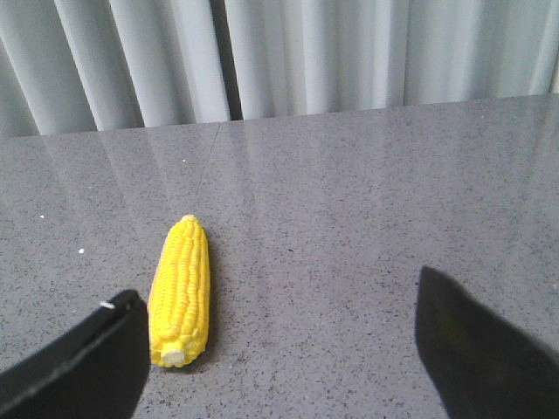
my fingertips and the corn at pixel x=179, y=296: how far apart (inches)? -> 9.5
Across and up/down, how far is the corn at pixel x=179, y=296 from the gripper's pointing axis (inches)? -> 3.2 to the left and 4.7 down
